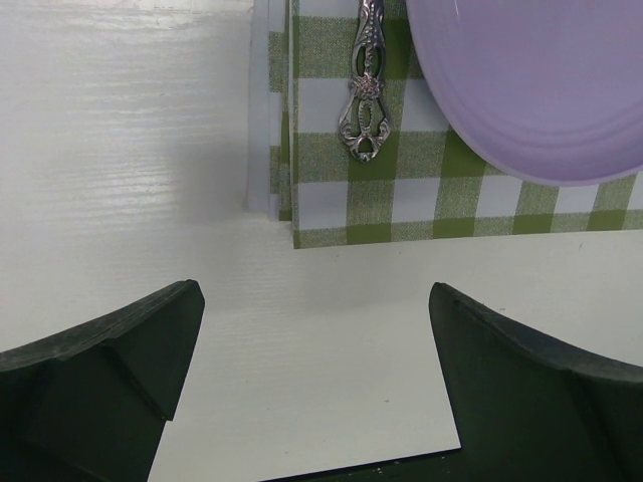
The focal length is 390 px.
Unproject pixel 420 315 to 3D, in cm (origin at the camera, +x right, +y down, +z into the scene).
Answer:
(6.0, 4.5, 25.0)

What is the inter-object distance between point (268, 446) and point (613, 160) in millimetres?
278

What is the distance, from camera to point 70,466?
3.09 inches

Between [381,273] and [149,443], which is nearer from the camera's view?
[149,443]

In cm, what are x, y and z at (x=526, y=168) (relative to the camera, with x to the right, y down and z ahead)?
(9.7, -3.7, 18.9)

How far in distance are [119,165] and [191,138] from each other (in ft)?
0.11

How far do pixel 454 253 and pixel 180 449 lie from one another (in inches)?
8.83

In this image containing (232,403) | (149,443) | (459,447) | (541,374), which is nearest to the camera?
(541,374)

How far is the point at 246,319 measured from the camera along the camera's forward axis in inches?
8.93

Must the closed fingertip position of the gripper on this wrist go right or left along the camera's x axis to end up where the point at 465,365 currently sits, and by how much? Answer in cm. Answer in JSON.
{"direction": "right", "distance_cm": 4.4}

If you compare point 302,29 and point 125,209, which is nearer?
point 302,29

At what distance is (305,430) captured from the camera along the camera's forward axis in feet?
0.92

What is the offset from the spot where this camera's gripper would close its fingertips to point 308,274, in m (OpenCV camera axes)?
(-0.005, 0.000, 0.071)

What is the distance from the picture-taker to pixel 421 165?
201 millimetres

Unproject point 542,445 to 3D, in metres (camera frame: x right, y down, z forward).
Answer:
(0.040, 0.037, 0.071)

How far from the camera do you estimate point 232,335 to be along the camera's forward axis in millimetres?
230

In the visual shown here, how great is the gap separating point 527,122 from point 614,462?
17.2 centimetres

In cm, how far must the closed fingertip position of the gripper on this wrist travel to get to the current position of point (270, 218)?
6.3

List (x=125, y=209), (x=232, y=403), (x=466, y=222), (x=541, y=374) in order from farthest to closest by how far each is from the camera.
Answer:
1. (x=232, y=403)
2. (x=466, y=222)
3. (x=125, y=209)
4. (x=541, y=374)

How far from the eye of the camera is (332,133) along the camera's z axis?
0.18 metres

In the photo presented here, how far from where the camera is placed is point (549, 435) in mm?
69

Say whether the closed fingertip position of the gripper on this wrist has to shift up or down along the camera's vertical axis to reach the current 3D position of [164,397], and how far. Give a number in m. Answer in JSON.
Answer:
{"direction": "down", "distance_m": 0.030}

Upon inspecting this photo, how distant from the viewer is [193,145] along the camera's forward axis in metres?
0.18

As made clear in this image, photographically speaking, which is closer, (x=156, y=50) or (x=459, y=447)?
(x=156, y=50)

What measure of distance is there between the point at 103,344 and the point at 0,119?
0.13 m

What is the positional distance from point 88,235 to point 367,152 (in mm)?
140

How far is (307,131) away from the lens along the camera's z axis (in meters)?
0.18
